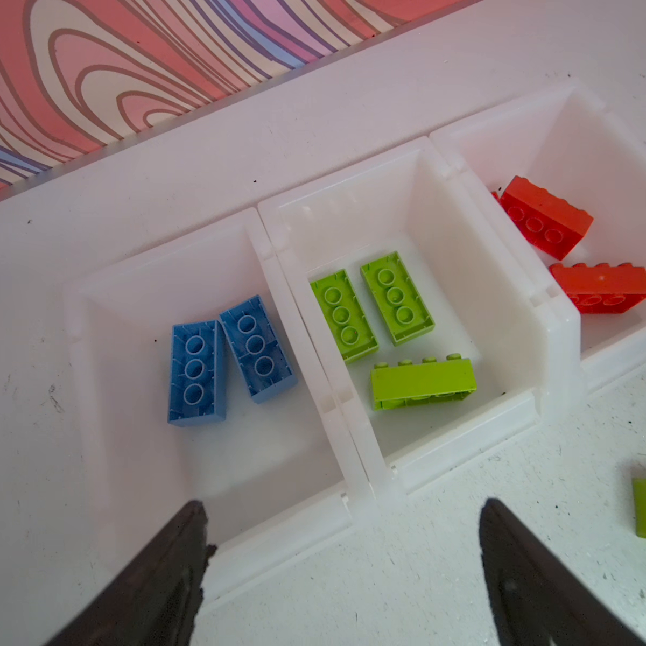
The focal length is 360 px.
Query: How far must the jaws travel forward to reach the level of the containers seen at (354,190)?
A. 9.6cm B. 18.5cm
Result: B. 18.5cm
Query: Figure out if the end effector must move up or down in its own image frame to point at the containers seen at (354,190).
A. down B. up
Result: B. up
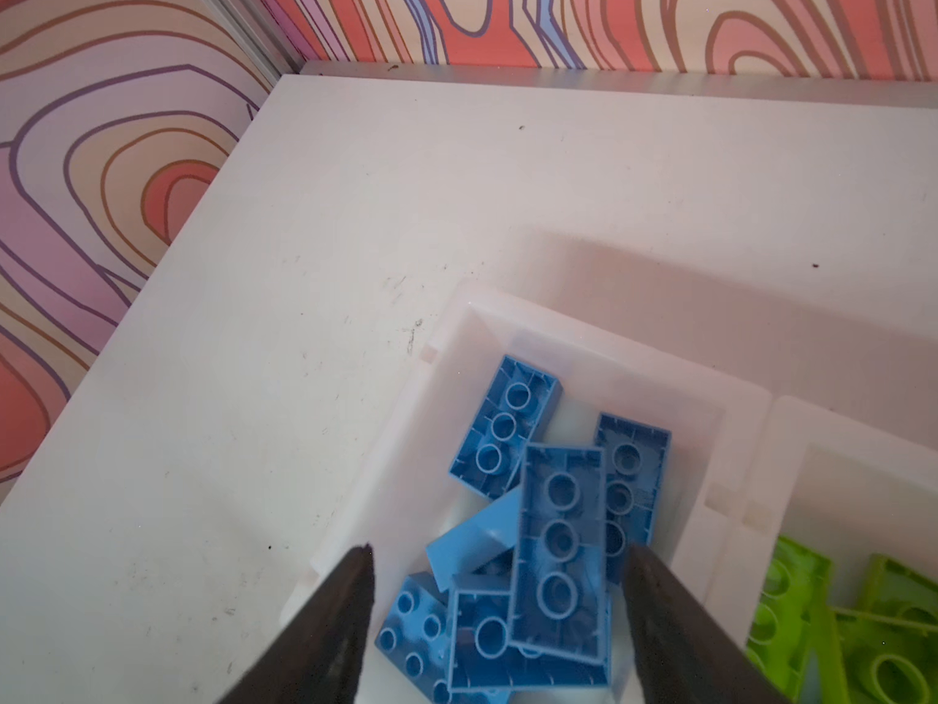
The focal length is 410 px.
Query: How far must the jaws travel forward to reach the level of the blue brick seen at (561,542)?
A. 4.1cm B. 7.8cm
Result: A. 4.1cm
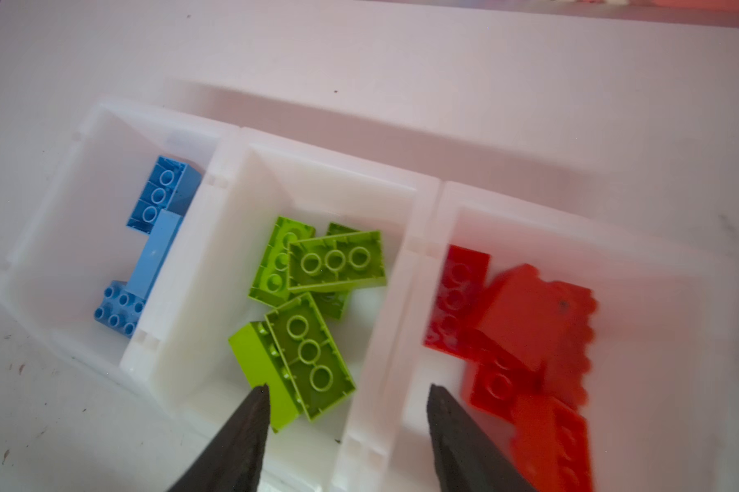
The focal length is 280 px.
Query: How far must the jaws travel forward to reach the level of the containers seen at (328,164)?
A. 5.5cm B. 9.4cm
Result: B. 9.4cm
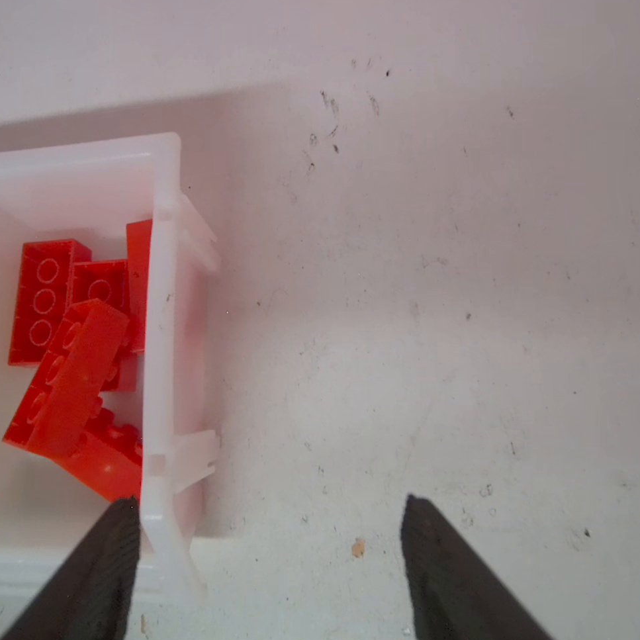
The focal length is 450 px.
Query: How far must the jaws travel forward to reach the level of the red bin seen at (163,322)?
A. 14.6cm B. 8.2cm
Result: B. 8.2cm
